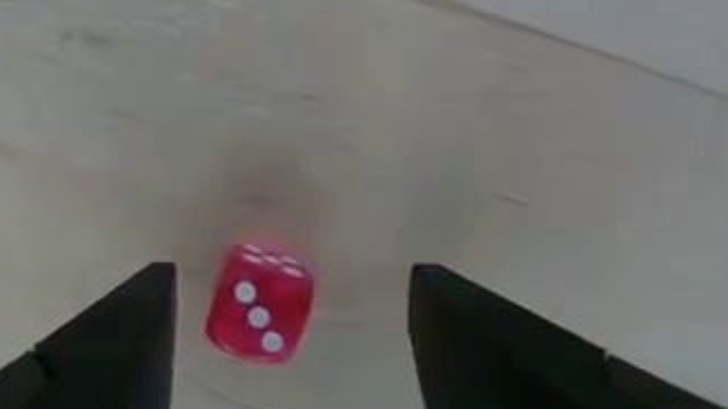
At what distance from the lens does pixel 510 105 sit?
4.57 inches

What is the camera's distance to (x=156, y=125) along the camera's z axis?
0.108 metres

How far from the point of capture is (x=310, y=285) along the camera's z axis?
10.8 centimetres

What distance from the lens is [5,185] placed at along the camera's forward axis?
107 millimetres

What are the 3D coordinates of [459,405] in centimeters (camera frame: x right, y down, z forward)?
(1.1, 2.4, 9.3)

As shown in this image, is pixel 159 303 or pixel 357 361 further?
pixel 357 361

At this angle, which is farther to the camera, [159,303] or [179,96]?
[179,96]

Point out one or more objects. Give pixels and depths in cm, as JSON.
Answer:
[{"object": "small red die", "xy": [257, 301], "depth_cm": 10.3}]

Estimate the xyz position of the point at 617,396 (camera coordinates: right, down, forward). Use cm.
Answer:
(2.2, 1.7, 7.1)

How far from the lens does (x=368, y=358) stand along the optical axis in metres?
0.121

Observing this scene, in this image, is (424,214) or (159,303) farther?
(424,214)

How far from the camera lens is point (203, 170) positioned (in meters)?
0.111

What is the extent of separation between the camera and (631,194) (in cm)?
12.2

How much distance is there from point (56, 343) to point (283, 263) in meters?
0.043

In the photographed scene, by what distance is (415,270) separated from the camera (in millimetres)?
109

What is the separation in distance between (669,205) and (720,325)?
0.071 ft

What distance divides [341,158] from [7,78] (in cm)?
5.3

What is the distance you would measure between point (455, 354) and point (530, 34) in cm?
5.1
